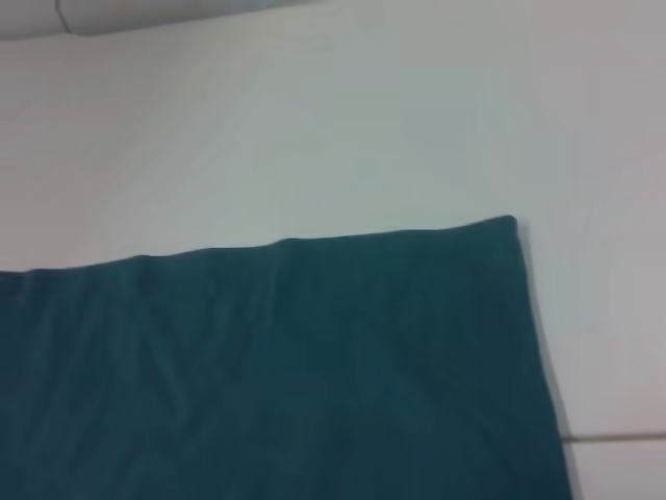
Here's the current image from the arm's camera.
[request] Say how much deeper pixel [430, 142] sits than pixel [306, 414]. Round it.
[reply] 17 cm
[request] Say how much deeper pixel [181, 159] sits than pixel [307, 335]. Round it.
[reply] 17 cm
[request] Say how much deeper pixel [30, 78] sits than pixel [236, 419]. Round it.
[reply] 40 cm
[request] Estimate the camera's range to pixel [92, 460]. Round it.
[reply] 35 cm
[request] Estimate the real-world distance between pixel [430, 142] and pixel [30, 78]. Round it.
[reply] 51 cm
